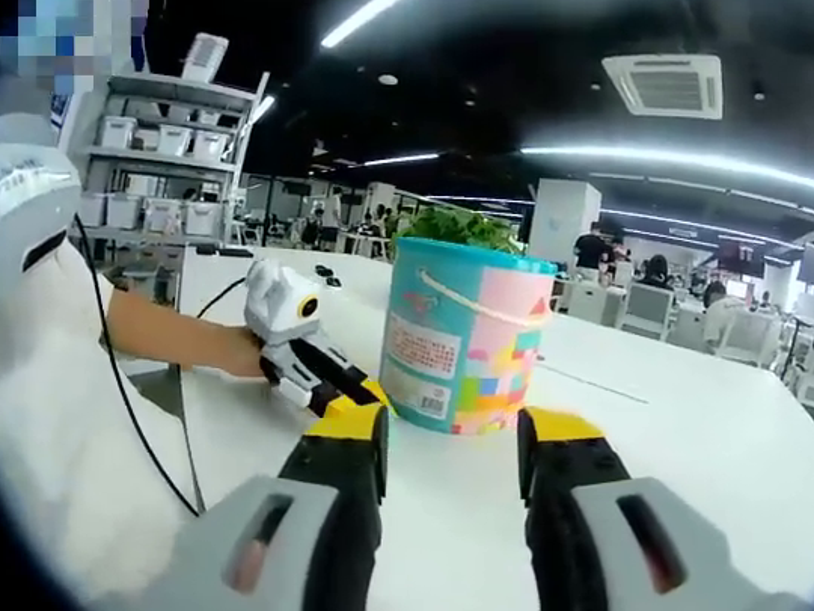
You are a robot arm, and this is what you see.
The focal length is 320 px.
The real-world width of the bucket at x=468, y=314 is close to 17.5 cm.
